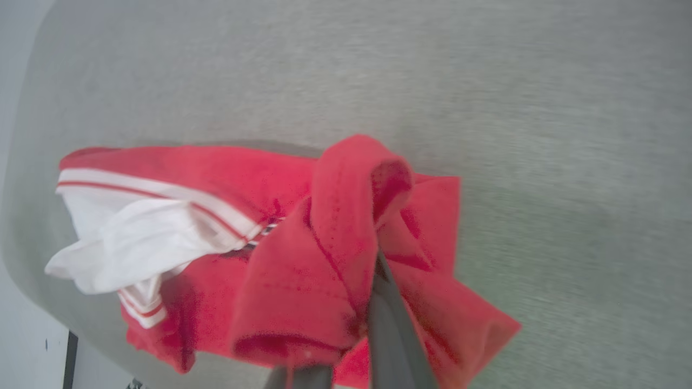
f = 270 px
Along the camera's viewing axis, pixel (207, 294) is 18.6 cm out.
For pixel (79, 176) versus pixel (423, 197), closer to the camera is pixel (423, 197).
Of pixel (298, 89) and pixel (517, 209), the shallower in depth is pixel (517, 209).
The distance from pixel (517, 209) to pixel (207, 294) is 20.6 cm.
The vector from pixel (383, 58) to pixel (423, 197) has a length of 10.4 cm.
From the viewpoint of this photo, pixel (246, 210) is 15.9 cm away.
